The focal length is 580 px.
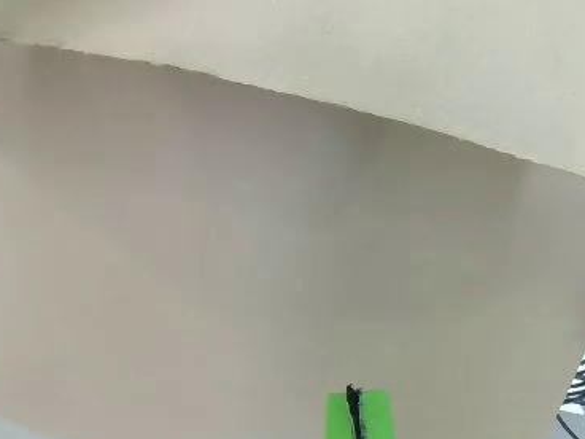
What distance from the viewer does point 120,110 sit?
39.7 cm

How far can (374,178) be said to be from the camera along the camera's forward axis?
1.264 ft

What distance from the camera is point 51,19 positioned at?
229mm

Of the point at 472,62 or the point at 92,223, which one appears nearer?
the point at 472,62

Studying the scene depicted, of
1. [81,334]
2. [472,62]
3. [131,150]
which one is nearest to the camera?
[472,62]

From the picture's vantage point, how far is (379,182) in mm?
385

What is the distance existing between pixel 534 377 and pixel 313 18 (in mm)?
325

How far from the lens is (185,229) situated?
0.413m

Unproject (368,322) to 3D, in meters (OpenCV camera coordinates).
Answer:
(0.055, 0.074, 0.413)

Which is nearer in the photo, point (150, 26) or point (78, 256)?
point (150, 26)

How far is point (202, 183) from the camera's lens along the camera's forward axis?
0.403 m

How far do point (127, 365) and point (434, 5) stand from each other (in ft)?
1.197

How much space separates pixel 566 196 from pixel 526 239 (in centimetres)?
4.2

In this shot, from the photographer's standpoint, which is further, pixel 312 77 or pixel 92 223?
pixel 92 223

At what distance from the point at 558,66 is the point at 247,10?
0.431 ft

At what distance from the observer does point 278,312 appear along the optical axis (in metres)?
0.420

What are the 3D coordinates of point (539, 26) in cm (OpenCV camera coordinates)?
(10.4, -8.4, 22.1)

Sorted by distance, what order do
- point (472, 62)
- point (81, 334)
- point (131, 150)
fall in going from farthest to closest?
point (81, 334), point (131, 150), point (472, 62)

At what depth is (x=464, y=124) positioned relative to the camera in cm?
21.8

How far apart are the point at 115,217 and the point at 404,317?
0.742 feet

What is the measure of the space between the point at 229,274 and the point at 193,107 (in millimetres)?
123

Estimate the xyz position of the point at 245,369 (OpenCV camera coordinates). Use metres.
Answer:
(-0.037, 0.116, 0.437)

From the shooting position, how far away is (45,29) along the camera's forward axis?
229 mm
